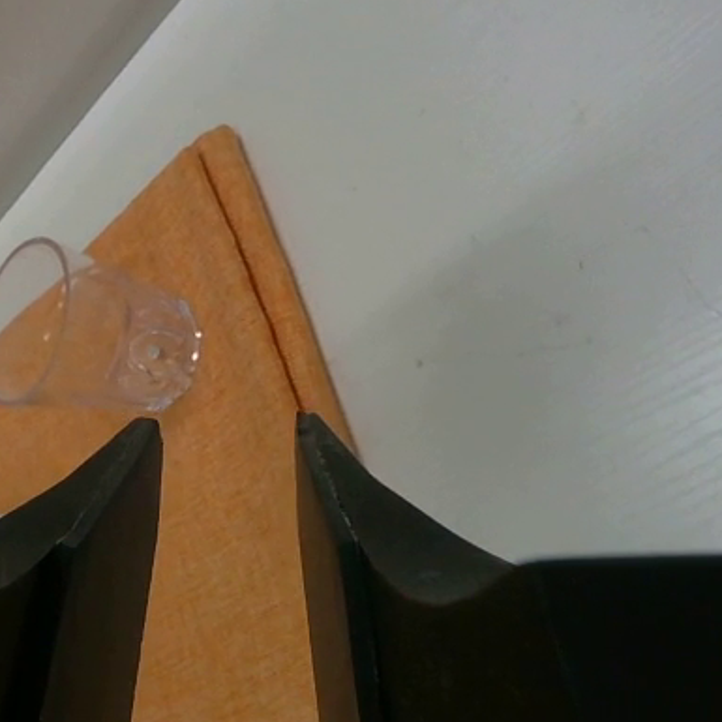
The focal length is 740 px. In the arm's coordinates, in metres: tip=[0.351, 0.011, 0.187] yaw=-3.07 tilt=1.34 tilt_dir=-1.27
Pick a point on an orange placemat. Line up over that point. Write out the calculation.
Orange placemat: at (225, 696)
Where the gripper would land: (561, 510)
Offset right in the image ≈ -0.157 m
Offset up in the image ≈ -0.066 m
Image right, in the arm's axes = (cos(yaw), sin(yaw)) = (cos(-3.07), sin(-3.07)) = (-0.997, -0.072)
Image up, in the arm's axes = (-sin(yaw), cos(yaw)) = (0.072, -0.997)
Move = offset right · image right + offset up · image up = -0.157 · (-0.997, -0.072) + (-0.066) · (0.072, -0.997) = (0.152, 0.077) m
Target = tip + move = (0.351, 0.011) + (0.152, 0.077) = (0.503, 0.088) m
Length of the move = √(0.152² + 0.077²) = 0.170 m
Lined up already (within 0.02 m)? 0.170 ≥ 0.02, so no
